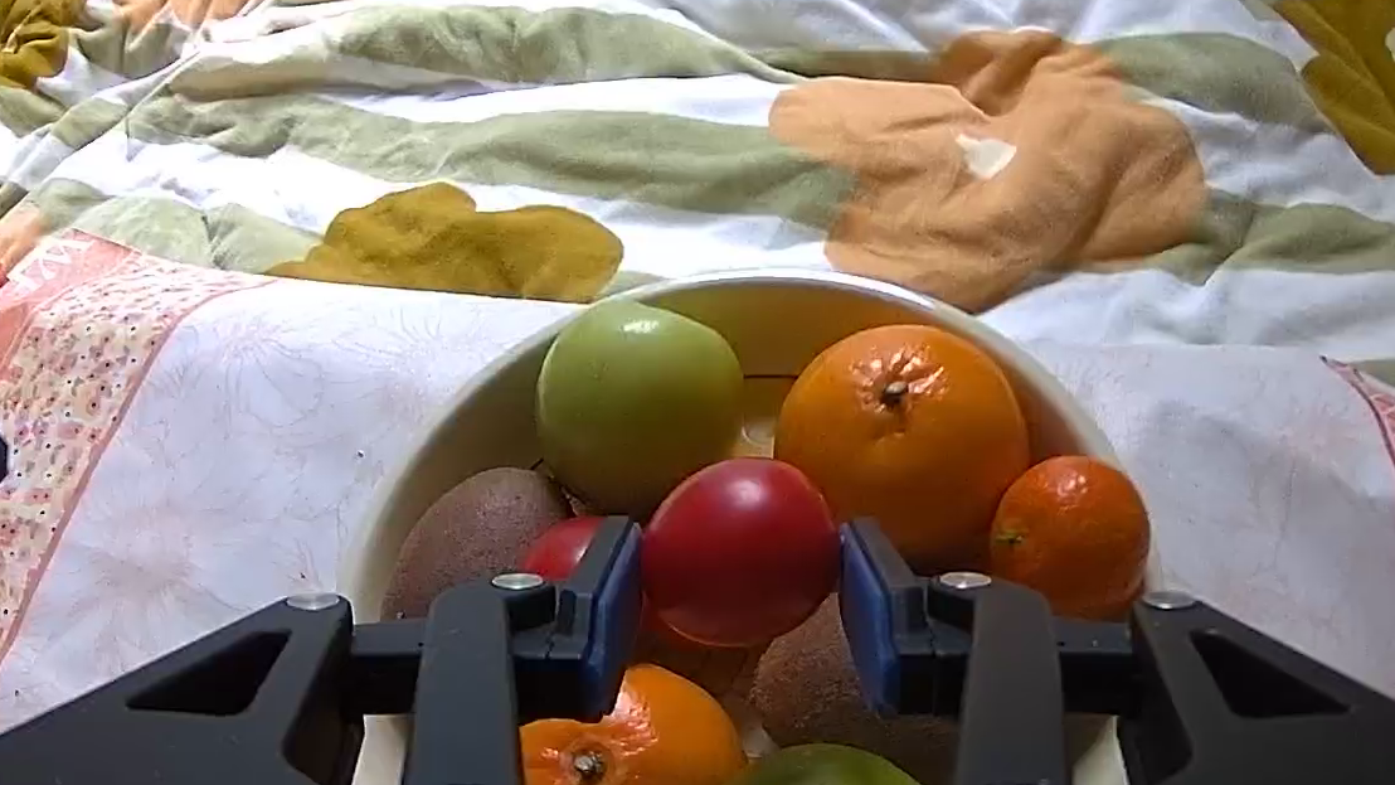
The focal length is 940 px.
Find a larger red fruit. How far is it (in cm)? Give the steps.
Position in the image: (743, 546)
Opposite edges: (698, 472), (779, 634)
Apparent size = sqrt((779 - 698)^2 + (634 - 472)^2) = 181 px
Actual size: about 2.7 cm
Depth = focal length * actual size / apparent size = 940 * 2.7 / 181 = 14.0 cm
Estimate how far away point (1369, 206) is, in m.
0.494
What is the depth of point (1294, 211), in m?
0.504
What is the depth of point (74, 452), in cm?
31.1
